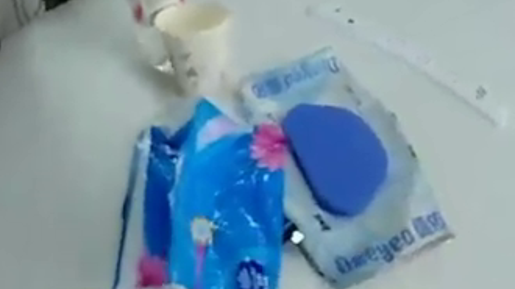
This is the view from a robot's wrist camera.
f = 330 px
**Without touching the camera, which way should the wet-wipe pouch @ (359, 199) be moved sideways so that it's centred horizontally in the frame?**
left

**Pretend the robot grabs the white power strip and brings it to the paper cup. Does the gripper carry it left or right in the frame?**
left

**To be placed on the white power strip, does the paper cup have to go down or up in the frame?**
down

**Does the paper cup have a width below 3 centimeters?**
No.

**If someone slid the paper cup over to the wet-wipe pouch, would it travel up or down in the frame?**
down

